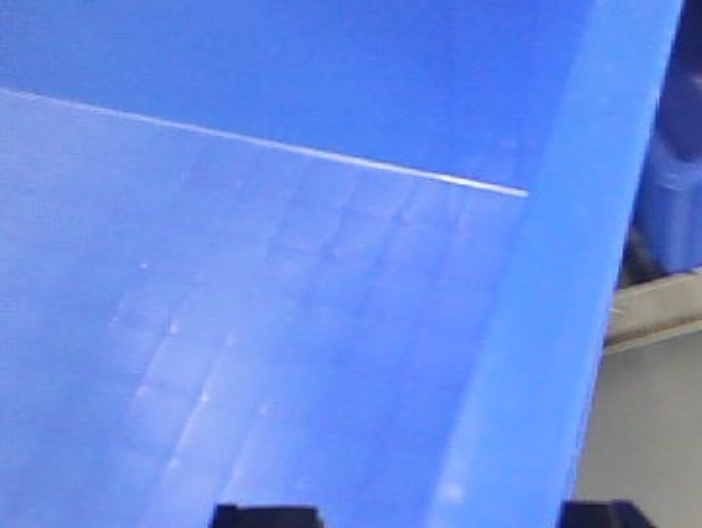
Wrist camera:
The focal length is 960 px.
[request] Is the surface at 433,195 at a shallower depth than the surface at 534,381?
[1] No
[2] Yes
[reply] 1
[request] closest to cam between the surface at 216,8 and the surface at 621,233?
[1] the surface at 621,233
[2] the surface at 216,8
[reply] 1
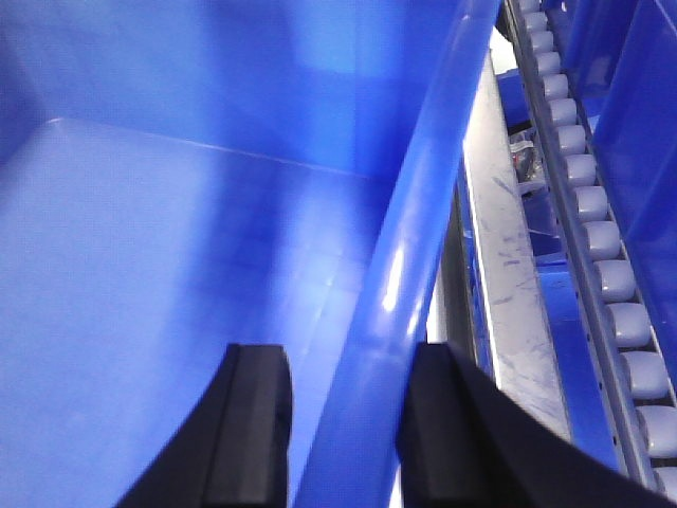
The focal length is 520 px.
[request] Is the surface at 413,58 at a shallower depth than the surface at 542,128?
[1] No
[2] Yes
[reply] 2
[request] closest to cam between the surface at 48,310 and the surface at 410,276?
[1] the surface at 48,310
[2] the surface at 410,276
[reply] 2
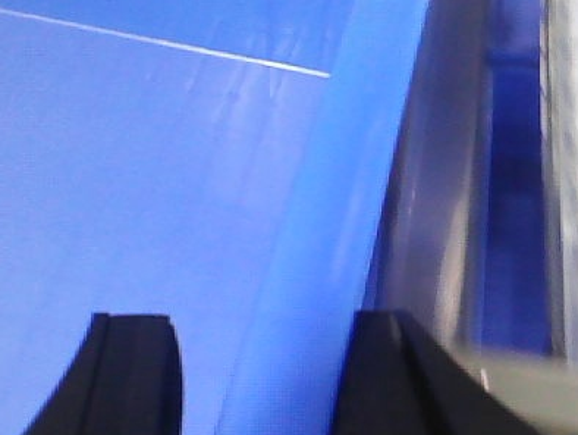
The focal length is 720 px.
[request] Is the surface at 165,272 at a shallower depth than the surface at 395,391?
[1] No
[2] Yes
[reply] 1
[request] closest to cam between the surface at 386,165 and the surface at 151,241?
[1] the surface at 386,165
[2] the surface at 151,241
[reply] 1
